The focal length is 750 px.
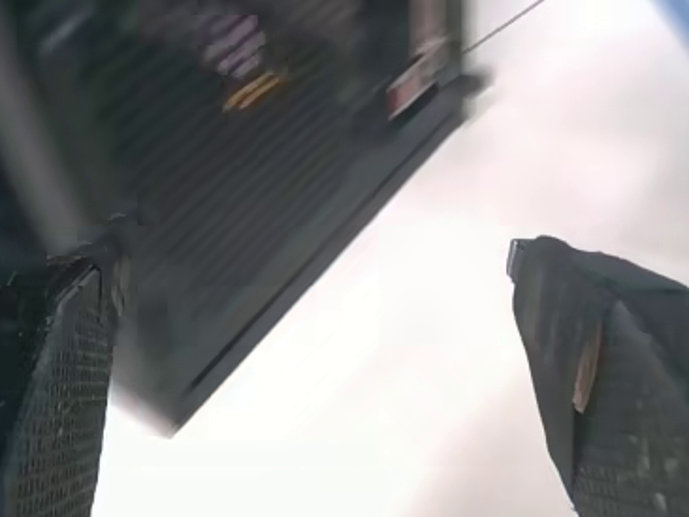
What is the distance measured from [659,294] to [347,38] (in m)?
0.169

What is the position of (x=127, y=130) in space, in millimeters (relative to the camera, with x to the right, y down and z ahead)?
(-51, -30, 167)

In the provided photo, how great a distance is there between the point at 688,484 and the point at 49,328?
59 mm

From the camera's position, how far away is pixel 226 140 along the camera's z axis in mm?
198

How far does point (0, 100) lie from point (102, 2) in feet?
0.098

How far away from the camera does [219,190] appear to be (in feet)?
0.667

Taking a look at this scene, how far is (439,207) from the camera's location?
11.52 inches

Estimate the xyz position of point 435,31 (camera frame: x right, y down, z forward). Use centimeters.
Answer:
(3.3, -8.4, 27.3)

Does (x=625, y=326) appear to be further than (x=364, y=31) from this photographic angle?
No

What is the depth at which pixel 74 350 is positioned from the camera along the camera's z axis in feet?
0.253

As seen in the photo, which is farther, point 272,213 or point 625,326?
point 272,213

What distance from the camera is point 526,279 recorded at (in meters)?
0.102

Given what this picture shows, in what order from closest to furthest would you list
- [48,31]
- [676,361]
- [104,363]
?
1. [676,361]
2. [104,363]
3. [48,31]

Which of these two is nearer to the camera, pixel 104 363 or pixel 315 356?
pixel 104 363

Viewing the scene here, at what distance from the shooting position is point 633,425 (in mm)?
75

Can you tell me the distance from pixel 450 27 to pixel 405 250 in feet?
0.286

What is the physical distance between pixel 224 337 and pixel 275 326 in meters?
0.028

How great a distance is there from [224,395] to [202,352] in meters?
0.025

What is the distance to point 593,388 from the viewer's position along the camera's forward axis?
82mm

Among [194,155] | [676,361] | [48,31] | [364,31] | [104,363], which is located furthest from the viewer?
[364,31]

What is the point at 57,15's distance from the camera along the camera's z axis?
0.141 metres

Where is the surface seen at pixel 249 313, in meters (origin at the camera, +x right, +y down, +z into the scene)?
(-0.030, 0.017, 0.236)

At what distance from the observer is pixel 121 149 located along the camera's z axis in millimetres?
168
